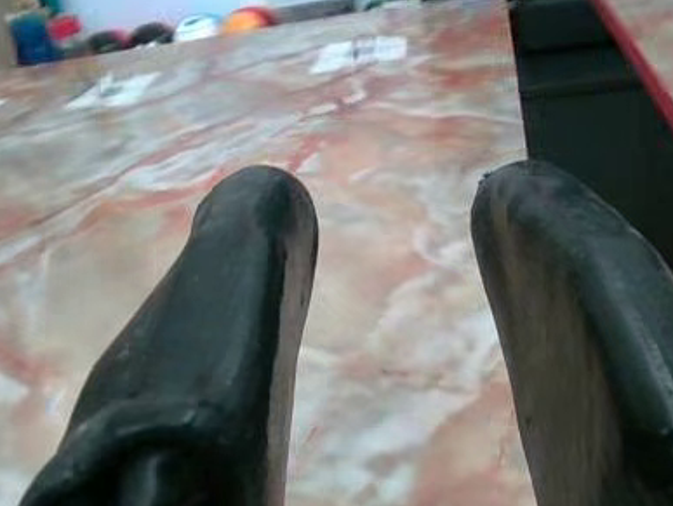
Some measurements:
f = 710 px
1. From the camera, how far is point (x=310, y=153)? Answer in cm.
~53.2 cm
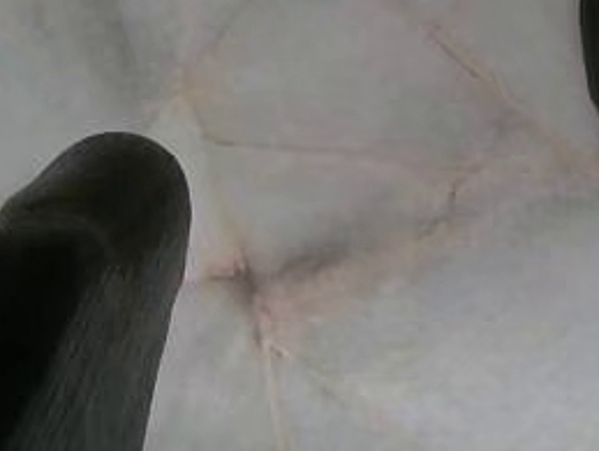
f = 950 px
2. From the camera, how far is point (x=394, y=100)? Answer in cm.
~59.3 cm
